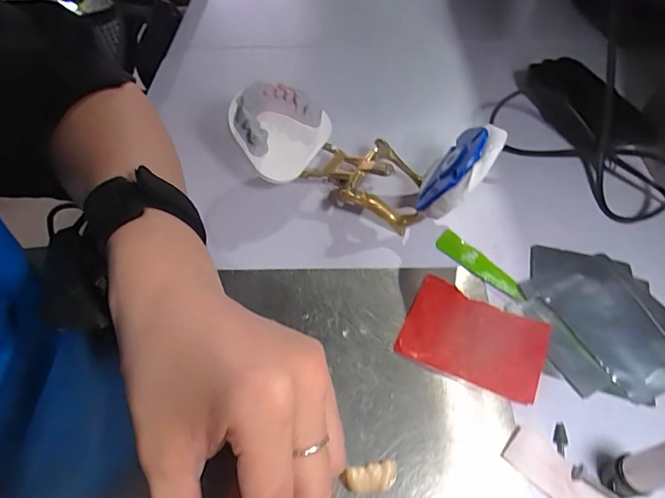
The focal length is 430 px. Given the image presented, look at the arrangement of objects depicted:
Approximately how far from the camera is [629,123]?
1.111 feet

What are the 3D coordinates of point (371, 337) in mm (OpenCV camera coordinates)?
(24, 54, 261)

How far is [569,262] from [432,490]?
172mm

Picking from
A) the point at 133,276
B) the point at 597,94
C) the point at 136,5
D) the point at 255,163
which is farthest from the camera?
the point at 136,5

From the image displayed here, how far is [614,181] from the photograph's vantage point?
330mm

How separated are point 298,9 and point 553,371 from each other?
3.648 feet

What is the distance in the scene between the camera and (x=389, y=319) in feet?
0.87

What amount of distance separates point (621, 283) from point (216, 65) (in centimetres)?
39.7

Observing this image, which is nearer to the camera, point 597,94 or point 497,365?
point 497,365

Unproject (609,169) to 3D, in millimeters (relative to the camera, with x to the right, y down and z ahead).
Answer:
(216, -62, 325)

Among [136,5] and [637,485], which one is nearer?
[637,485]

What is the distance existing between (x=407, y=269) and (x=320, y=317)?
0.222 feet

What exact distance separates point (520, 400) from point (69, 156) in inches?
12.64

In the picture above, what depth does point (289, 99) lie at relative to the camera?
320 millimetres

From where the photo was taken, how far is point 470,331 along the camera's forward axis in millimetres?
259

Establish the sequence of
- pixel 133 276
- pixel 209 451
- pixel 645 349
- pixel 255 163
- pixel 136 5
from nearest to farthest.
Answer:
1. pixel 209 451
2. pixel 133 276
3. pixel 645 349
4. pixel 255 163
5. pixel 136 5

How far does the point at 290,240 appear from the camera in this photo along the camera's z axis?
1.019ft

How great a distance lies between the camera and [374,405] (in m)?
0.24

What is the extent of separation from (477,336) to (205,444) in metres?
0.16

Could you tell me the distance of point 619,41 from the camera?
16.87 inches

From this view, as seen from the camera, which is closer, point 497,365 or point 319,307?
point 497,365

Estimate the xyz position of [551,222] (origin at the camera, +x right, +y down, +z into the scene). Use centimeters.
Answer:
(18.1, -2.1, 34.6)

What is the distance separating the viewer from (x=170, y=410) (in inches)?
7.06
